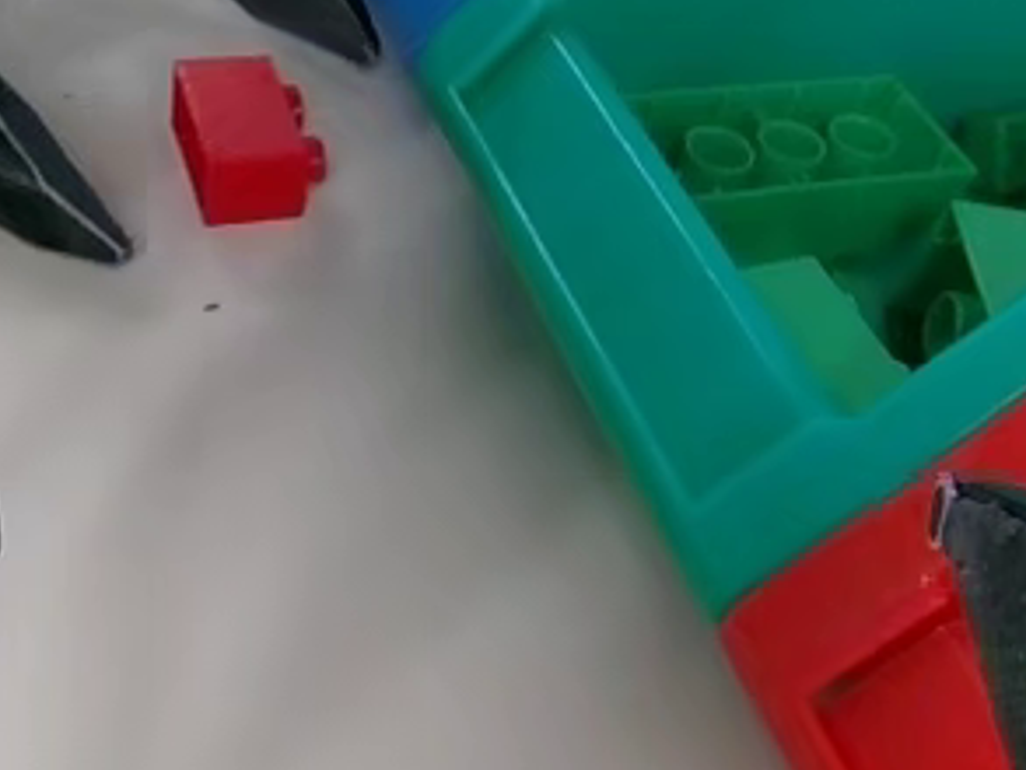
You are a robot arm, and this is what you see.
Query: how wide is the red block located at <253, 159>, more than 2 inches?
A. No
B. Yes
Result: A.
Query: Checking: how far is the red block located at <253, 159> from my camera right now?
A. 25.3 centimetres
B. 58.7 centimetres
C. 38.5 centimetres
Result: A.
